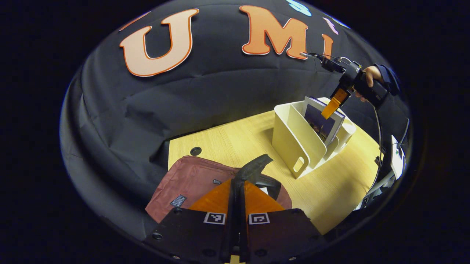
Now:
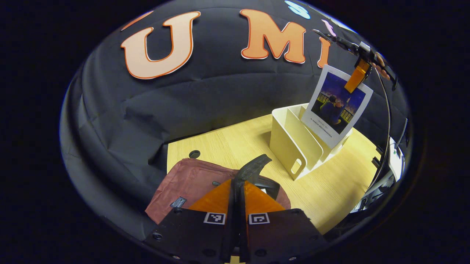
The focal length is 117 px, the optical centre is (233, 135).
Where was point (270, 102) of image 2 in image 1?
[273, 98]
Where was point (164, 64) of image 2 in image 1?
[163, 61]
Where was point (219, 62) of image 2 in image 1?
[219, 58]
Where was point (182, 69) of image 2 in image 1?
[182, 66]
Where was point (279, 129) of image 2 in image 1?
[281, 126]
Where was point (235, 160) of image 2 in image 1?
[237, 158]
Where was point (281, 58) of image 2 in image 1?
[283, 54]
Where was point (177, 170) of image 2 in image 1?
[177, 167]
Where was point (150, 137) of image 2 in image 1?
[151, 135]
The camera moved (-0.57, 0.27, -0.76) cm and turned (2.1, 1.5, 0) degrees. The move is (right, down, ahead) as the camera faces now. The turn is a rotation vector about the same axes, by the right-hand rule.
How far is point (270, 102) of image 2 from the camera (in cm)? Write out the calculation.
In image 1: (273, 98)
Lens distortion: too large to triangulate
Depth ≈ 60.4 cm
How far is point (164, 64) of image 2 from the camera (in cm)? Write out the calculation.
In image 1: (163, 61)
Lens distortion: too large to triangulate
Depth ≈ 28.9 cm
